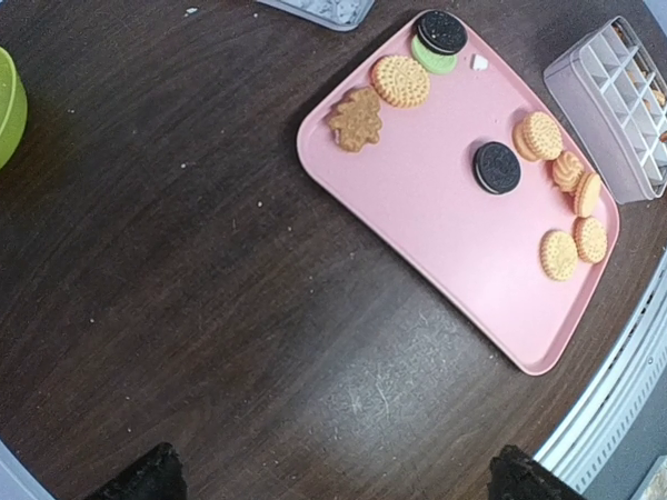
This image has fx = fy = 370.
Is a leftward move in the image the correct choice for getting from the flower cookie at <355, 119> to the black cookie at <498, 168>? no
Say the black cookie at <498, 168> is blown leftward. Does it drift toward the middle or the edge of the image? the middle
